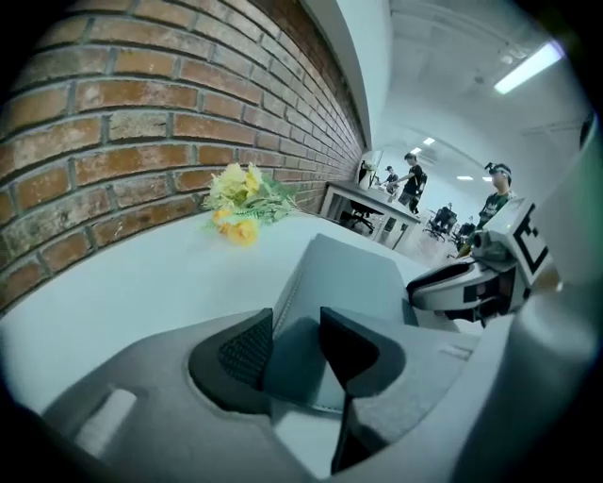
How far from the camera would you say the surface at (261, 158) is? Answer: ~16.9 in
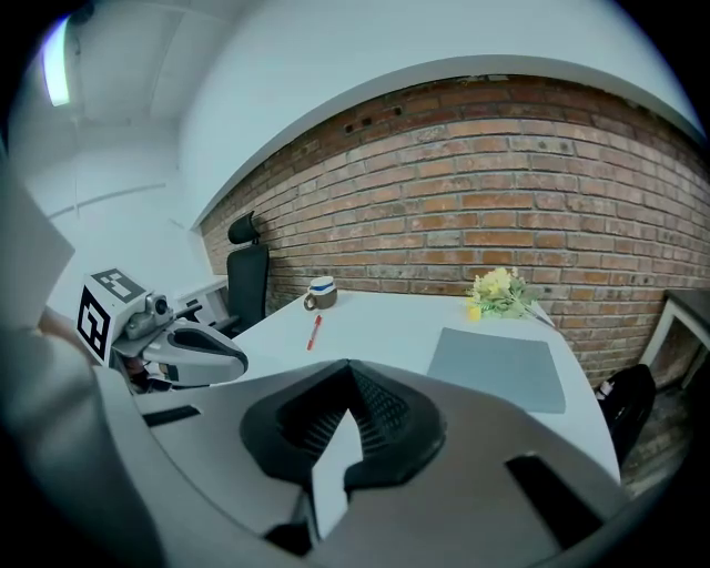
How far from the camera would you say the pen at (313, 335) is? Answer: ~16.0 in
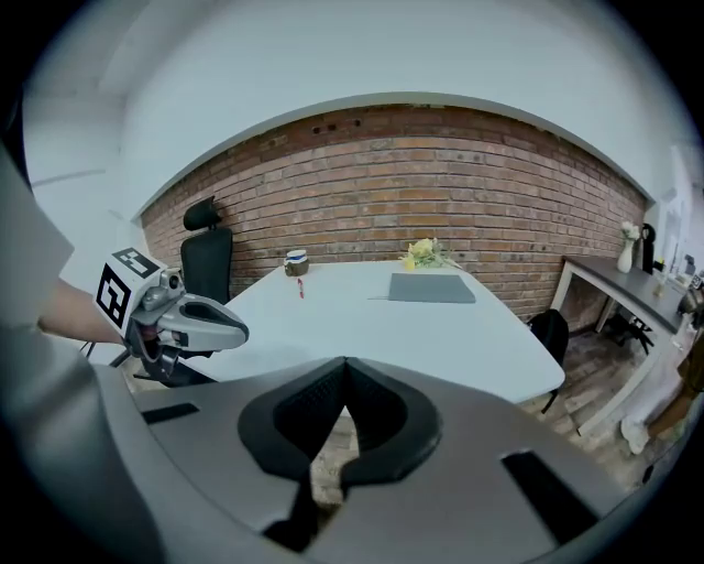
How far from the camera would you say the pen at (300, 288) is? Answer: ~21.0 in
